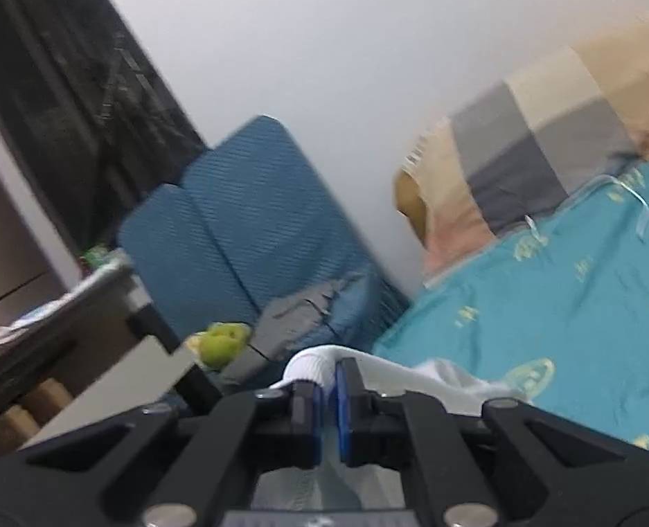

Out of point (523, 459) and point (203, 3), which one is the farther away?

Point (203, 3)

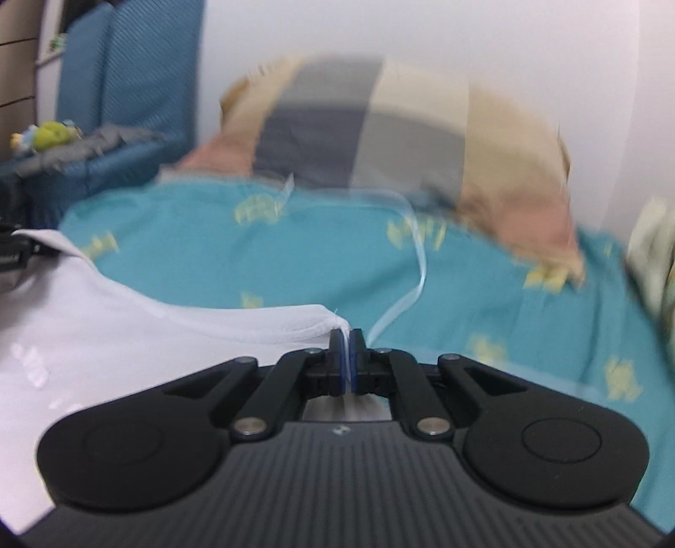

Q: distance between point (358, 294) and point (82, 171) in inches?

26.1 inches

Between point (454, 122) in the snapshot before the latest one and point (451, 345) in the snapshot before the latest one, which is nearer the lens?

Point (451, 345) in the snapshot before the latest one

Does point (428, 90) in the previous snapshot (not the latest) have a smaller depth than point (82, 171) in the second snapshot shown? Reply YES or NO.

NO

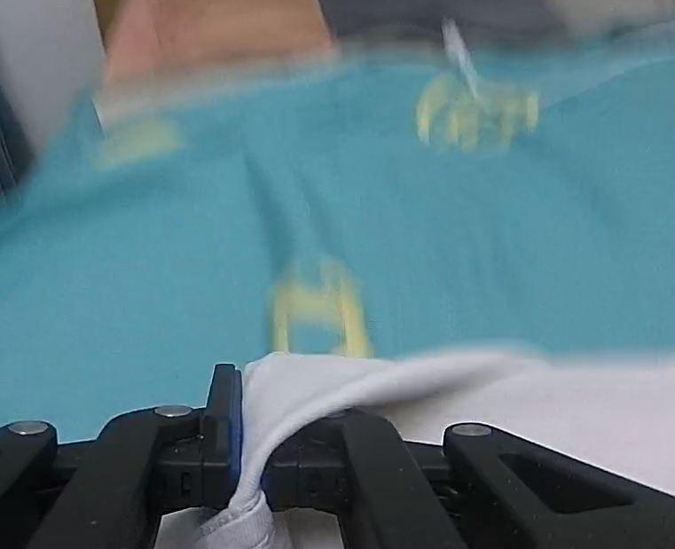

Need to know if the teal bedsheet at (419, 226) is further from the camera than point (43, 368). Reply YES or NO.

YES

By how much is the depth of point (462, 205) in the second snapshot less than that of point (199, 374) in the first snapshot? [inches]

18.0 inches

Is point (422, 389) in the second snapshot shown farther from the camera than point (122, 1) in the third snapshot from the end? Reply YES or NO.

NO

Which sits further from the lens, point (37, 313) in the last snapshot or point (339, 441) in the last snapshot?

Point (37, 313) in the last snapshot

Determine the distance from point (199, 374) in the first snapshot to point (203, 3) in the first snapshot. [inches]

42.1 inches

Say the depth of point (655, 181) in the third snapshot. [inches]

10.6 inches

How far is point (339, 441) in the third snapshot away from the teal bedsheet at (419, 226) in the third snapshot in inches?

6.1 inches

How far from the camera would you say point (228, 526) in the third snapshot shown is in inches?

4.0 inches

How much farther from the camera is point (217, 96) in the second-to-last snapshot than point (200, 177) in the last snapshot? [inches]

20.3 inches

